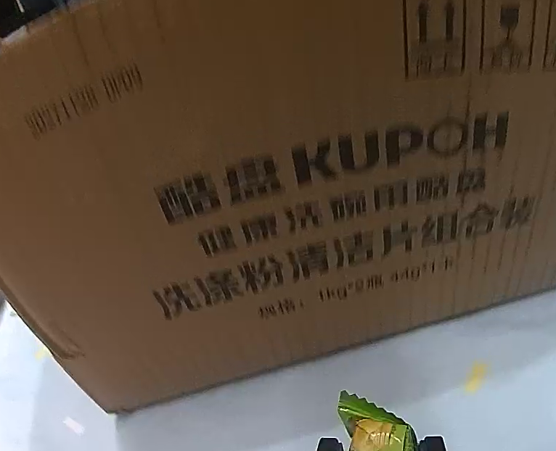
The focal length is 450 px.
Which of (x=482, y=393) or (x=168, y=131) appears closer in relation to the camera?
(x=168, y=131)

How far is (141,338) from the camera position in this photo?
0.151 metres

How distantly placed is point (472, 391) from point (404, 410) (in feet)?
0.090

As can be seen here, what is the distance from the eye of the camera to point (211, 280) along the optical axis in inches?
5.53

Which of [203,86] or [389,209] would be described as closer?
[203,86]

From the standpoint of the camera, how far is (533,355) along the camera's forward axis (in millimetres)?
150

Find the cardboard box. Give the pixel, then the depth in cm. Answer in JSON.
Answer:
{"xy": [311, 171], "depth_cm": 12.3}

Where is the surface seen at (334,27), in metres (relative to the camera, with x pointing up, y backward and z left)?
(0.048, -0.100, -0.011)

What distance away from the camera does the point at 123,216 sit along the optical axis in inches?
4.80

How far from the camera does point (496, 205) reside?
138 millimetres

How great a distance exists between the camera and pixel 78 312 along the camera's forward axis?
139mm

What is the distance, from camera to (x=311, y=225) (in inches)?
5.29

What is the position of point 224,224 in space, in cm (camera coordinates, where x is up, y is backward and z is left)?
(0.1, -12.9, 1.5)

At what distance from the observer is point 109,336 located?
5.81 inches

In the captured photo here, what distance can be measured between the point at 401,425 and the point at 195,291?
0.251ft

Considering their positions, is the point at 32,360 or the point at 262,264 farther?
the point at 32,360

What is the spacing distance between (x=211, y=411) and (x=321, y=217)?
9.3 centimetres
